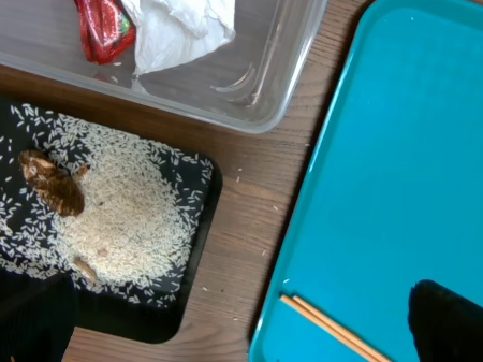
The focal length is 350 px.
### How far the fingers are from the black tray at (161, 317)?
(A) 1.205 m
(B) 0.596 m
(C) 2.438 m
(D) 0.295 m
(D) 0.295 m

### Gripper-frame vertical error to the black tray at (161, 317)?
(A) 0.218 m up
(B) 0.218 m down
(B) 0.218 m down

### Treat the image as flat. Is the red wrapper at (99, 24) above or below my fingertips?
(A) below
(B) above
(B) above

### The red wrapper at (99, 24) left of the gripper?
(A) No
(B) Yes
(B) Yes

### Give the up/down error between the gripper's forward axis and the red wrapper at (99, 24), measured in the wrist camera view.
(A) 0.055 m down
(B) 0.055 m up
(B) 0.055 m up

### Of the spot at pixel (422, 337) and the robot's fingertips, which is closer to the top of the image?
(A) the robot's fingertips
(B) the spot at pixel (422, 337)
(A) the robot's fingertips

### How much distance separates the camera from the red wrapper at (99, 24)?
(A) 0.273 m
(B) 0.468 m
(A) 0.273 m

